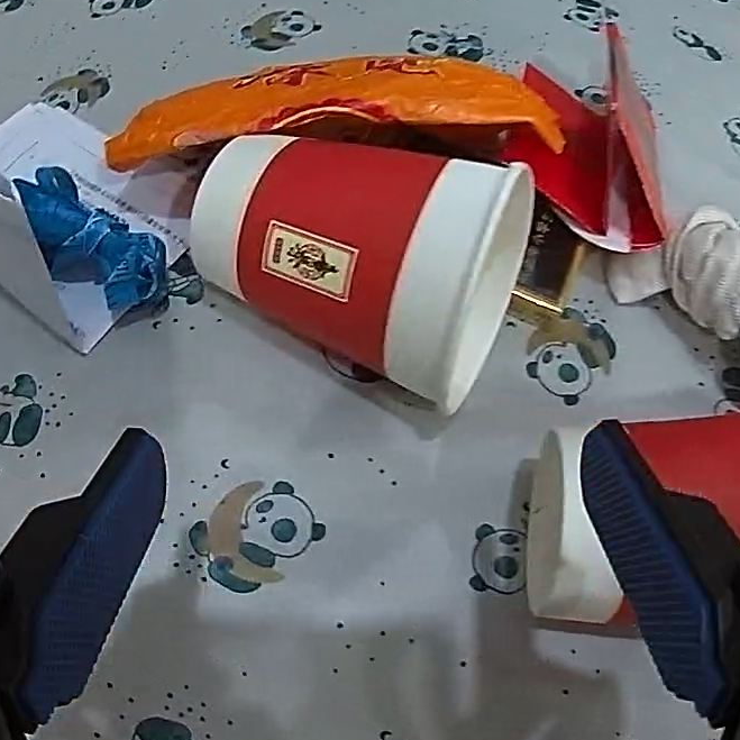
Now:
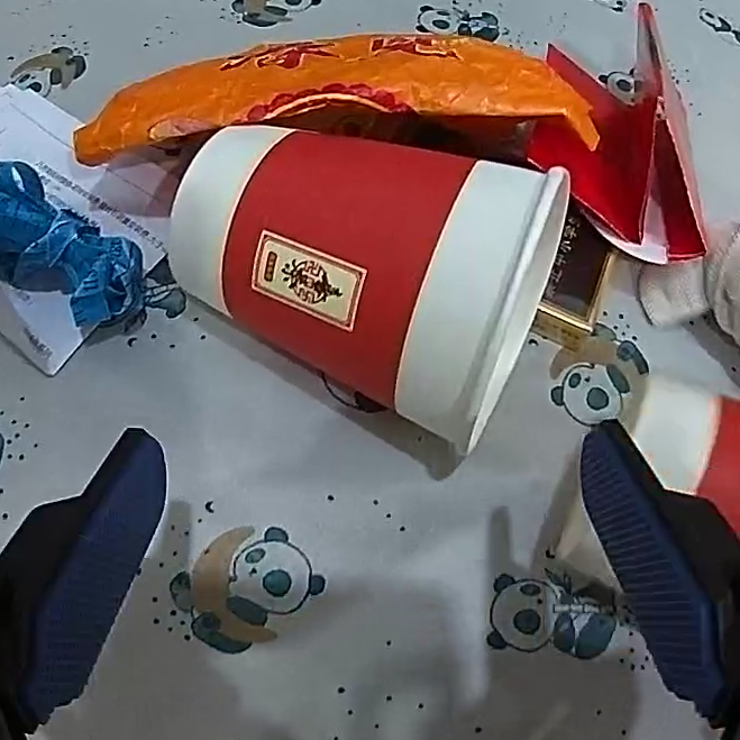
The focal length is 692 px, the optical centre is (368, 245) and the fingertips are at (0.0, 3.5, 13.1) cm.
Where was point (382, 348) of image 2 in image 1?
[372, 318]
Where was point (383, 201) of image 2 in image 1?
[373, 195]
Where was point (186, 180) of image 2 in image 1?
[204, 184]
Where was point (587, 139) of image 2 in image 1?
[553, 143]
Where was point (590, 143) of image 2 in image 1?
[555, 146]
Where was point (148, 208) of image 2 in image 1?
[170, 210]
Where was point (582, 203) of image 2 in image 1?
[551, 200]
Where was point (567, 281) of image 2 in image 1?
[540, 270]
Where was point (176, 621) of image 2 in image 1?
[194, 564]
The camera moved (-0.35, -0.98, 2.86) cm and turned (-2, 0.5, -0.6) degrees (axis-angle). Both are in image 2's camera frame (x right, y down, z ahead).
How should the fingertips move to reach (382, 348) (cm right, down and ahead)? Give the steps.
In image 1: (372, 318)
Lens distortion: small
Corrected for the turn = (372, 318) rotated by (2, -0.5, 0.6) degrees = (365, 294)
Disparity in y = 294 - 348 = -54 px
Pixels from centre = 294 - 245 = 49 px
Depth = (focal length · move down - pixels from centre · move ahead) / disparity = (692 · (-0.98) - 49 · 2.86) / (-54) = (-678.16 - 140.14) / (-54) = -818.3 / (-54) = 15.2 cm
Right of the camera = (x - centre x) · depth / focal length = (382 - 368) · 15.2 / 692 = 0.3 cm
Down from the camera = (y - centre y) · depth / focal length = (348 - 245) · 15.2 / 692 = 2.3 cm
Offset = (right, down, depth) - fingertips = (0.3, 2.3, 15.2) - (0.0, 3.5, 13.1) = (0.3, -1.2, 2.1) cm
Between the fingers? no
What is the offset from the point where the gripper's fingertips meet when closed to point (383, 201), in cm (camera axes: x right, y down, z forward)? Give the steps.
In image 1: (373, 195)
Lens distortion: small
Corrected for the turn = (373, 195) rotated by (2, -0.5, 0.6) degrees = (368, 171)
Disparity in y = 171 - 201 = -30 px
Pixels from centre = 171 - 245 = -74 px
Depth = (focal length · move down - pixels from centre · move ahead) / disparity = (692 · (-0.98) - (-74) · 2.86) / (-30) = (-678.16 - (-211.64)) / (-30) = -466.52 / (-30) = 15.6 cm
Right of the camera = (x - centre x) · depth / focal length = (383 - 368) · 15.6 / 692 = 0.3 cm
Down from the camera = (y - centre y) · depth / focal length = (201 - 245) · 15.6 / 692 = -1.0 cm
Offset = (right, down, depth) - fingertips = (0.3, -1.0, 15.6) - (0.0, 3.5, 13.1) = (0.3, -4.5, 2.5) cm
Between the fingers? no
